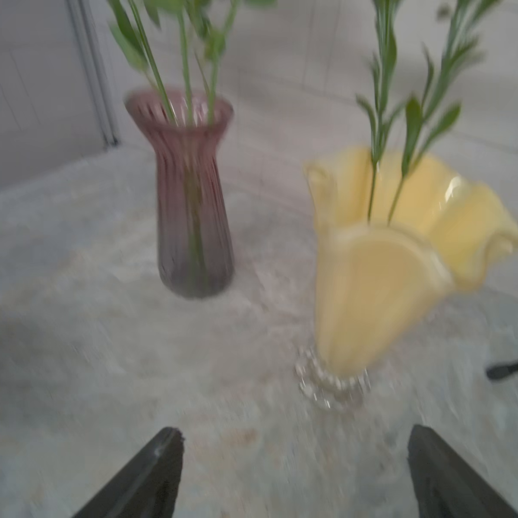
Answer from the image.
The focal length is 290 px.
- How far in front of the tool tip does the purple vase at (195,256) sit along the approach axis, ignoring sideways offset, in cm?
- Still 28.6 centimetres.
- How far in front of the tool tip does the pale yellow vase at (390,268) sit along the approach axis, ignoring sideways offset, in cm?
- Still 8.9 centimetres.
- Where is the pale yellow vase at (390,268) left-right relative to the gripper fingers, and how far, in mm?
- It comes to 53 millimetres to the right.
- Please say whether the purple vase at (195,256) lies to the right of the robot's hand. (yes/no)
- no
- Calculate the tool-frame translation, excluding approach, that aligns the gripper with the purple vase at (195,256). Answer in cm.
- It's 13.7 centimetres to the left and 7.0 centimetres down.
